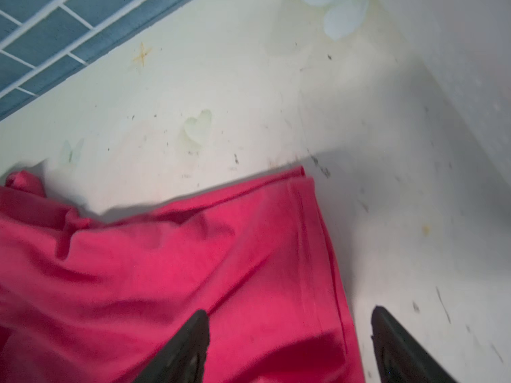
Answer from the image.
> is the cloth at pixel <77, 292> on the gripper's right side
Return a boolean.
false
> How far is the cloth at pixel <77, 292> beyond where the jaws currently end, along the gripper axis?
approximately 8.7cm
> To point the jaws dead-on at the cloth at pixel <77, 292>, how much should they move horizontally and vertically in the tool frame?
19.1cm to the left; 8.6cm down
